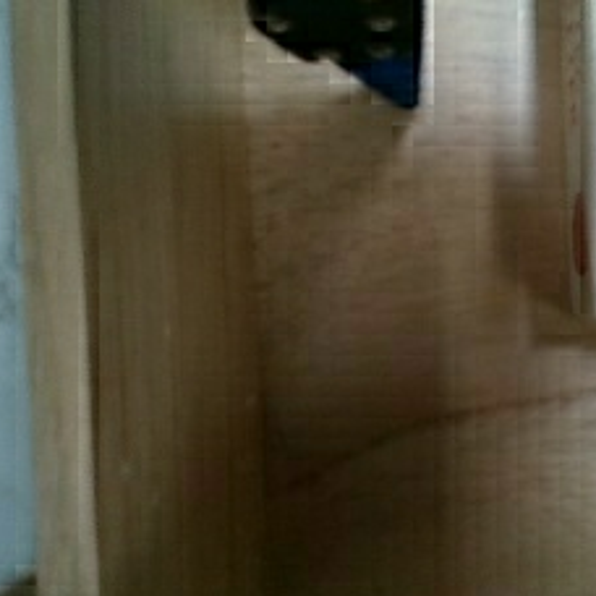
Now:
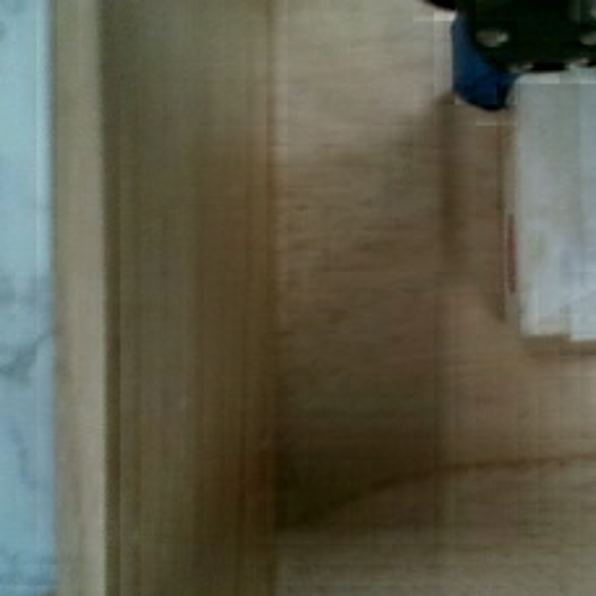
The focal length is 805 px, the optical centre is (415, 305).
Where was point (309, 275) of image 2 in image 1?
[287, 221]
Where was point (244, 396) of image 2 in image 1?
[227, 343]
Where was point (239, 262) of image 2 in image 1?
[214, 195]
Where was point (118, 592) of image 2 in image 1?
[109, 529]
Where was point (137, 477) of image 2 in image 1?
[123, 400]
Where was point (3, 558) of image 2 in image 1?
out of view
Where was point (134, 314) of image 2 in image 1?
[111, 215]
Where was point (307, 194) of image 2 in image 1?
[280, 134]
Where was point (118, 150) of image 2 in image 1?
[86, 22]
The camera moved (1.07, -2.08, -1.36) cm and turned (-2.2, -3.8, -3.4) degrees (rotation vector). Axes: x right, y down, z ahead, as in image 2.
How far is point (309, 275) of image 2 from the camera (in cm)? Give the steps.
Same point in image 1: (287, 221)
Lens distortion: small
Without the rotation = (287, 221) rotated by (2.2, 3.8, 3.4) degrees = (347, 185)
Disparity in y = 185 - 275 = -90 px
Pixels from centre = 185 - 305 = -120 px
Depth = (focal length × move down - pixels from centre × move ahead) / disparity = (805 × (-2.08) - (-120) × (-1.36)) / (-90) = (-1674.4 - 163.2) / (-90) = -1837.6 / (-90) = 20.4 cm
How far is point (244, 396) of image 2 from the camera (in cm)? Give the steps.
Same point in image 1: (227, 343)
Lens distortion: small
Without the rotation = (227, 343) rotated by (2.2, 3.8, 3.4) degrees = (282, 302)
Disparity in y = 302 - 396 = -94 px
Pixels from centre = 302 - 305 = -3 px
Depth = (focal length × move down - pixels from centre × move ahead) / disparity = (805 × (-2.08) - (-3) × (-1.36)) / (-94) = (-1674.4 - 4.08) / (-94) = -1678.48 / (-94) = 17.9 cm
